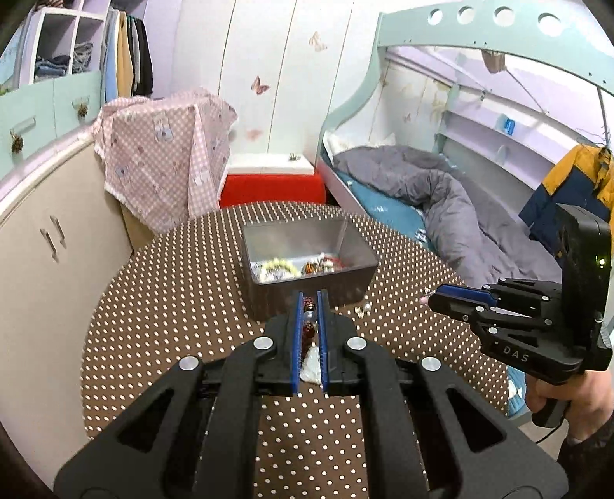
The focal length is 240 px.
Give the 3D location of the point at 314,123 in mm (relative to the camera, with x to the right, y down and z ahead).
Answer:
(53, -898, 1548)

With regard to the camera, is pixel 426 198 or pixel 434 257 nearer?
pixel 434 257

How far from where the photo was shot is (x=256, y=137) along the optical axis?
4.980ft

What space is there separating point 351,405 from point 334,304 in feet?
0.400

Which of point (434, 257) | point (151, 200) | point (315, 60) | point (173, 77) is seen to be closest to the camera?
point (434, 257)

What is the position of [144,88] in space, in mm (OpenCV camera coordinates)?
(-928, -891, 890)

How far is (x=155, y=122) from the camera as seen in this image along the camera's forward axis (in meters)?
0.696

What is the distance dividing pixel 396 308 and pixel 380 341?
61 millimetres

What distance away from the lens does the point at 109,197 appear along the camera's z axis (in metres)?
0.773

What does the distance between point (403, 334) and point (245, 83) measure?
161.1cm

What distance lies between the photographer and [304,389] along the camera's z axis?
19.9cm

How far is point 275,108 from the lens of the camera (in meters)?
1.414

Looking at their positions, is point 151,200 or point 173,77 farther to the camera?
point 173,77

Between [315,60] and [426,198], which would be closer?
[426,198]

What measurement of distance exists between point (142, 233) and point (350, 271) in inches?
44.70

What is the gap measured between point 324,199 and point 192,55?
1.337 meters

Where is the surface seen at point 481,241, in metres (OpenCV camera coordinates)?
(0.690, -0.021, 0.767)

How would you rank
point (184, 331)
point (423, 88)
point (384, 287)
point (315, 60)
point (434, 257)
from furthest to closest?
1. point (423, 88)
2. point (315, 60)
3. point (434, 257)
4. point (384, 287)
5. point (184, 331)

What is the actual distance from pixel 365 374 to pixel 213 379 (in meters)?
0.047

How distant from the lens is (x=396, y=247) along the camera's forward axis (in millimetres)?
401

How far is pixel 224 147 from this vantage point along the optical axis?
4.064 ft

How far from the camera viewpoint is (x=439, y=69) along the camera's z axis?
4.375 ft

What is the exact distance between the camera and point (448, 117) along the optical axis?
64.35 inches
